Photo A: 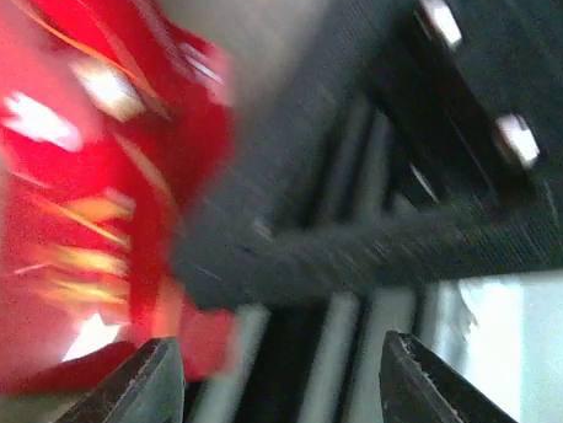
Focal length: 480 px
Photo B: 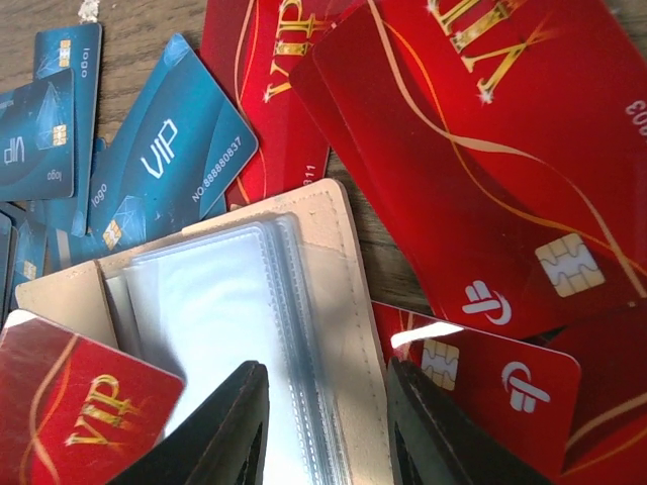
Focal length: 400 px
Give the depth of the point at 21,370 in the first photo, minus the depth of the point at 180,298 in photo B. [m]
-0.037 m
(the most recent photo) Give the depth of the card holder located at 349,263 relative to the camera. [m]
0.098 m
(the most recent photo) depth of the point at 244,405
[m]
0.072 m
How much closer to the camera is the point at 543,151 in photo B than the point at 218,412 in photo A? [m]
0.032 m
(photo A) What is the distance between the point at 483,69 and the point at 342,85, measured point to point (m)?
0.021 m
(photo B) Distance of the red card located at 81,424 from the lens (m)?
0.111 m
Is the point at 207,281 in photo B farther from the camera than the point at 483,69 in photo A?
yes
